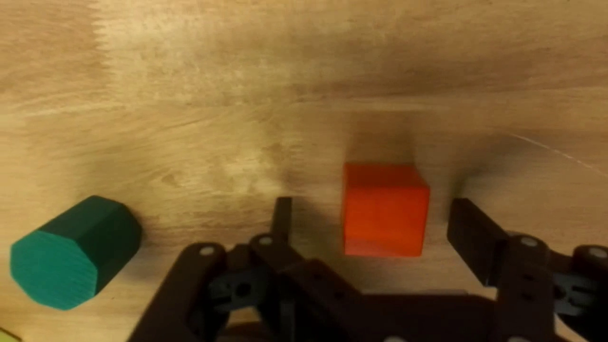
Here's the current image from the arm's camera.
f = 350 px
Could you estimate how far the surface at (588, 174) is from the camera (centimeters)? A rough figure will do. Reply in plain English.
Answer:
The surface at (588, 174) sits 16 centimeters from the camera.
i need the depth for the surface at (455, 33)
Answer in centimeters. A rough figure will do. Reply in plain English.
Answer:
The surface at (455, 33) has a depth from the camera of 14 centimeters.
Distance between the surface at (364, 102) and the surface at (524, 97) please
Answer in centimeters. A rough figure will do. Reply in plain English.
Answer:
The distance of the surface at (364, 102) from the surface at (524, 97) is about 7 centimeters.
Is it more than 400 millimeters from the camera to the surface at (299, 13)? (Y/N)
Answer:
N
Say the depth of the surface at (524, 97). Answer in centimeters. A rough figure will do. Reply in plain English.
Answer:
The surface at (524, 97) has a depth from the camera of 15 centimeters.
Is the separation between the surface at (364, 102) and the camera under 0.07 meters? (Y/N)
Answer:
N
